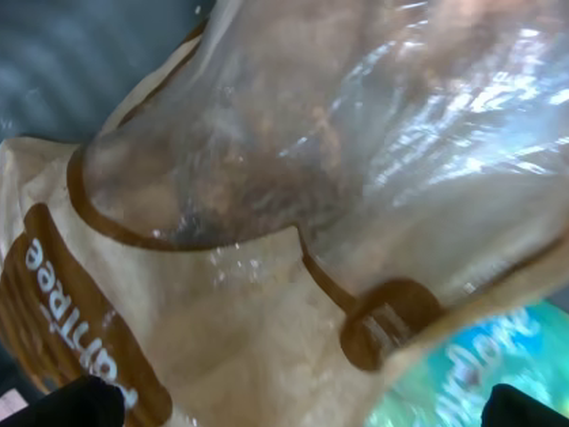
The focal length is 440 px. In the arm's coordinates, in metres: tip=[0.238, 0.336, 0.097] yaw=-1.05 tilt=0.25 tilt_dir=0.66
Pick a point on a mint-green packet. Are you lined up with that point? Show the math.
Mint-green packet: pixel (531, 348)
Going straight down, the gripper lands at: (296, 380)
Offset right in the image ≈ 0.058 m
Offset up in the image ≈ 0.006 m
Image right, in the arm's axes = (cos(yaw), sin(yaw)) = (cos(-1.05), sin(-1.05)) = (0.498, -0.867)
Image up, in the arm's axes = (-sin(yaw), cos(yaw)) = (0.867, 0.498)
Move = offset right * image right + offset up * image up = 0.058 * (0.498, -0.867) + 0.006 * (0.867, 0.498) = (0.034, -0.047) m
New position = tip + move = (0.238, 0.336) + (0.034, -0.047) = (0.272, 0.289) m
Length of the move = sqrt(0.034^2 + (-0.047)^2) = 0.058 m
Lined up (within 0.02 m)? 0.058 >= 0.02, so no
